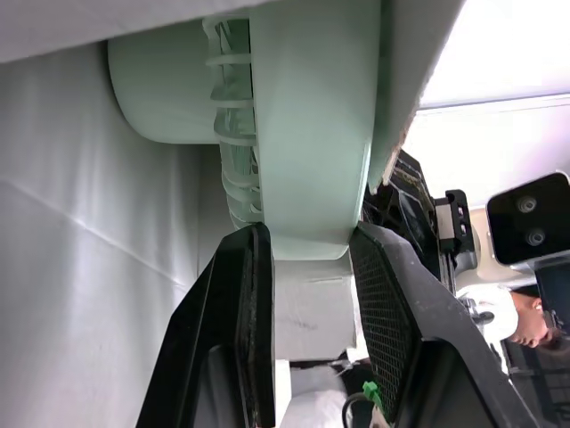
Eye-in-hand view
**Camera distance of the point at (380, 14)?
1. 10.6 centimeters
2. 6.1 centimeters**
2

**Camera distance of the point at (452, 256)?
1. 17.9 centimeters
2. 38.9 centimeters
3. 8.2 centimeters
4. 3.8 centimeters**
1

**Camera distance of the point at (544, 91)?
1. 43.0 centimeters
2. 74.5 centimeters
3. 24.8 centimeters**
2

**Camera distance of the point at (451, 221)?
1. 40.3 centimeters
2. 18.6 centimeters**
2

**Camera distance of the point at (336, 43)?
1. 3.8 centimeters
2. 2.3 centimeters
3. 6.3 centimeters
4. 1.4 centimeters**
3

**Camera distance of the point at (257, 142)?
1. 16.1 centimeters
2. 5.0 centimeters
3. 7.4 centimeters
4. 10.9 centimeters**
3

